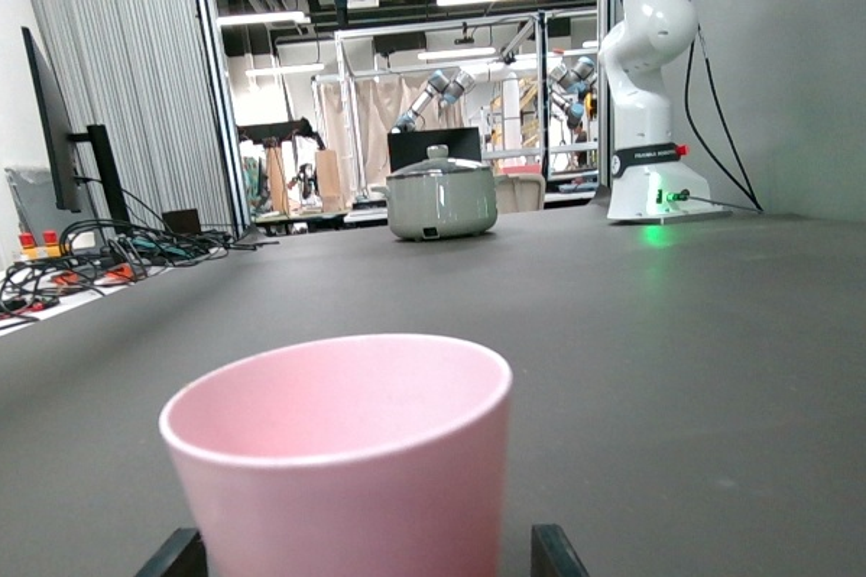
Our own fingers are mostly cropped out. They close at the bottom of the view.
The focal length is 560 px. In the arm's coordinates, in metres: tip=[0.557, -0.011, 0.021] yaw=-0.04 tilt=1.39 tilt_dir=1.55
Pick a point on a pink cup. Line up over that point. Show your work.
Pink cup: pixel (341, 499)
Going straight down, the gripper lands at: (373, 564)
Error right in the image ≈ 0.005 m, ignoring height (the point only appears left of the landing spot because of the viewpoint)
Error up in the image ≈ -0.060 m, ignoring height (the point only appears above the landing spot because of the viewpoint)
Image right, in the arm's axes = (cos(yaw), sin(yaw)) = (cos(-0.04), sin(-0.04)) = (0.999, -0.040)
Image up, in the arm's axes = (-sin(yaw), cos(yaw)) = (0.040, 0.999)
Move = error right * image right + error up * image up = 0.005 * (0.999, -0.040) + (-0.060) * (0.040, 0.999) = (0.003, -0.060) m
New position = tip + move = (0.557, -0.011) + (0.003, -0.060) = (0.560, -0.071) m
Distance to move = sqrt(0.003^2 + (-0.060)^2) = 0.060 m
Lined up already (within 0.02 m)? 0.060 >= 0.02, so no
